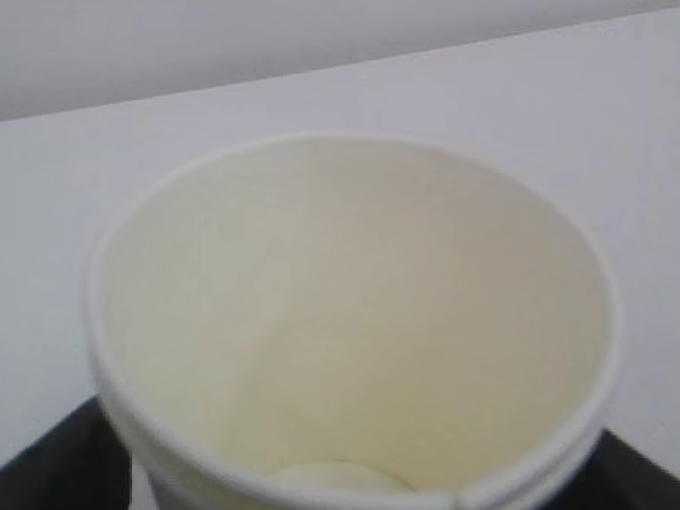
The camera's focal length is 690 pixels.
Looking at the spot at pixel 572,13 and the spot at pixel 521,121, the one further back is the spot at pixel 572,13.
Looking at the spot at pixel 0,353 and the spot at pixel 646,277, the one further back is the spot at pixel 646,277.
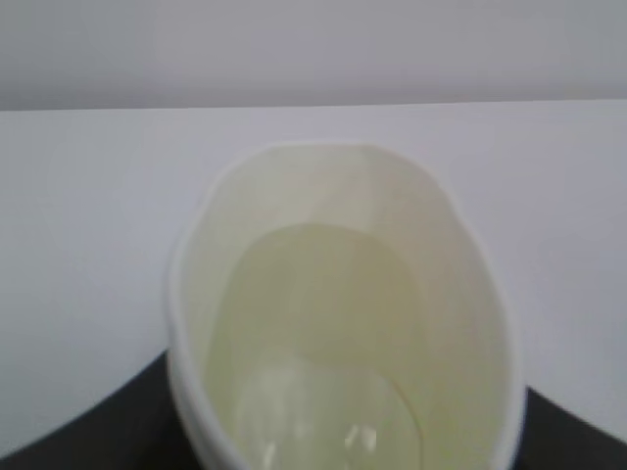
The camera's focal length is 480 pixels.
Looking at the spot at pixel 111,323 and the spot at pixel 466,107, the one further back is the spot at pixel 466,107.
Looking at the spot at pixel 87,154 and the spot at pixel 17,348, the one further back is the spot at pixel 87,154.
